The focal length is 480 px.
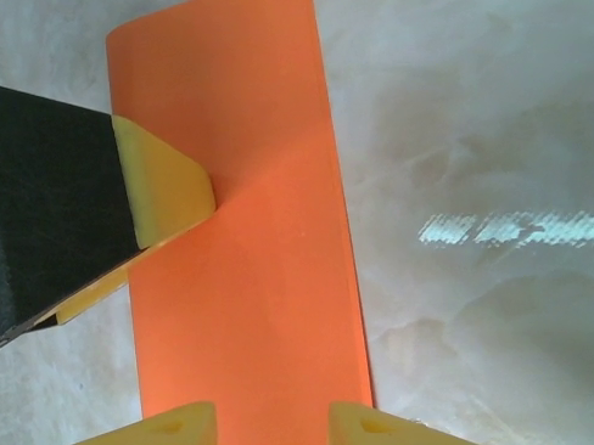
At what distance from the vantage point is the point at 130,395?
0.233 metres

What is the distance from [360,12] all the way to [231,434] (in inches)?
5.83

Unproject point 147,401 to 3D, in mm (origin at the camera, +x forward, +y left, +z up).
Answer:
(212, 68, -82)

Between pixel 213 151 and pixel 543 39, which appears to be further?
pixel 213 151

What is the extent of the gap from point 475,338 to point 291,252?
0.061 meters

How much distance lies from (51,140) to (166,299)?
4.32 inches

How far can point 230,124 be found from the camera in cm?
16.8

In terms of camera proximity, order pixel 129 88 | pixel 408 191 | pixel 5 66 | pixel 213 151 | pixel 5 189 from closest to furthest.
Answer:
1. pixel 5 189
2. pixel 408 191
3. pixel 213 151
4. pixel 129 88
5. pixel 5 66

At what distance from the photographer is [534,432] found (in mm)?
105

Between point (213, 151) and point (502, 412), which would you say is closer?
point (502, 412)

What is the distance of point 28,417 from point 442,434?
15.03 inches

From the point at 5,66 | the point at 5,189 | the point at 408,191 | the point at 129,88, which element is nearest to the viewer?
the point at 5,189

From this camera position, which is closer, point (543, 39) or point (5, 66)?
point (543, 39)

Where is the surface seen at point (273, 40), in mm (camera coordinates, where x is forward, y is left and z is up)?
(153, 8, 57)

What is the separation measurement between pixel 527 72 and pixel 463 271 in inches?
1.79

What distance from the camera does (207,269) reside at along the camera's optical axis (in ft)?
0.591

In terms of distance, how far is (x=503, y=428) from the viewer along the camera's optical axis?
4.30 inches

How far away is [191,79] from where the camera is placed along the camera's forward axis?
182 mm

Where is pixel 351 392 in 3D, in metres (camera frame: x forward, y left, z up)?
(0.138, -0.016, -0.049)

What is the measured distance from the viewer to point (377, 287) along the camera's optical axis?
0.131 metres

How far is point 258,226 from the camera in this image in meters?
0.161

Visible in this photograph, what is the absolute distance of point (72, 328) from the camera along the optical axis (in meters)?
0.281

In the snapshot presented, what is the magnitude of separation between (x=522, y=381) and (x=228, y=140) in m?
0.117
